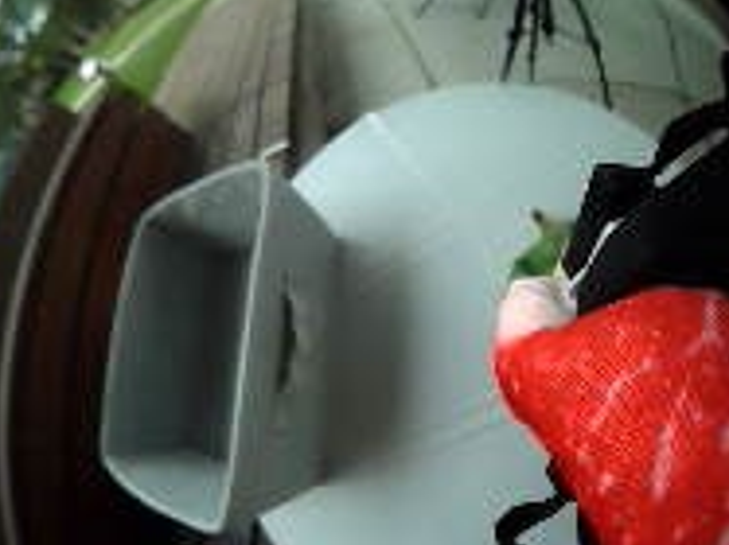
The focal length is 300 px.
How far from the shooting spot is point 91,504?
1.788ft

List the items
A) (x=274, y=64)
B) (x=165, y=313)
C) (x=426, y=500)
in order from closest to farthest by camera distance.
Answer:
(x=426, y=500) → (x=165, y=313) → (x=274, y=64)

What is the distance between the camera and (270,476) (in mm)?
225

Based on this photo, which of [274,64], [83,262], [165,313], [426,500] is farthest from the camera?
[274,64]

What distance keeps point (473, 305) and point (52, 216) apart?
48.96 inches

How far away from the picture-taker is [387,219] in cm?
38.7

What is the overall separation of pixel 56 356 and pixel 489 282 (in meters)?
1.17

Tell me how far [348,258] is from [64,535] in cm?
126.3

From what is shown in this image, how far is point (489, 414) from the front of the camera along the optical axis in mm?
276

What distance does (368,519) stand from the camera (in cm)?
26.8

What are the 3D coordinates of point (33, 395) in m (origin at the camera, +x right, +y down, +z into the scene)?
(-0.998, 0.373, 0.501)

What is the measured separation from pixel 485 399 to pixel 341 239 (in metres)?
0.25

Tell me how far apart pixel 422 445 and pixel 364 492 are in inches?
3.25

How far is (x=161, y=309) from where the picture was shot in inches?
14.12

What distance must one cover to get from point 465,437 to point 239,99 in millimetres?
1581

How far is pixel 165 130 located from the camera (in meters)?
1.19

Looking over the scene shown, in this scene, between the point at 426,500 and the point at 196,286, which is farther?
the point at 196,286

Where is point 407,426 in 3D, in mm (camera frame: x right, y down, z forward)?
(51, 153, 292)

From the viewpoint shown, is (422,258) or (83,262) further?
(83,262)

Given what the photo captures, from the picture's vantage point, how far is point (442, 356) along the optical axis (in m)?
0.31

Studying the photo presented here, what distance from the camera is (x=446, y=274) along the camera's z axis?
34.0 cm

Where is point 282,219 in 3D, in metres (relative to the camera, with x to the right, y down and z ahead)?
(-0.076, -0.052, 0.285)
